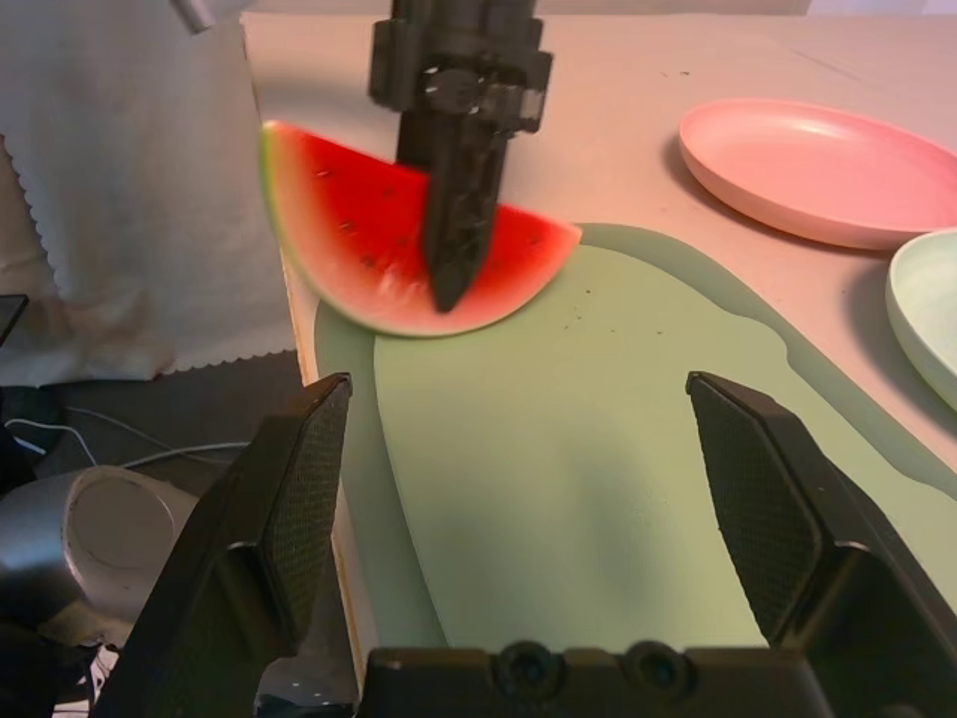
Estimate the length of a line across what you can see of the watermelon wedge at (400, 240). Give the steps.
Actual size ~ 6.7 cm
Endpoints: (370, 326), (424, 175)
Apparent size = sqrt((424 - 370)**2 + (326 - 175)**2) = 160 px
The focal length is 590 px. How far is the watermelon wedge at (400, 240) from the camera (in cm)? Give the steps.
Distance from the camera = focal length * actual size / apparent size = 590 * 6.7 / 160 = 24.7 cm
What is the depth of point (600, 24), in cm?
66.5
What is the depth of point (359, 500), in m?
0.204
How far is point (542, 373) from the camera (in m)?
0.256
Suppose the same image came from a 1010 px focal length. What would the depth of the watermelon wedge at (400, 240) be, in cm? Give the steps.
Distance from the camera = focal length * actual size / apparent size = 1010 * 6.7 / 160 = 42.3 cm
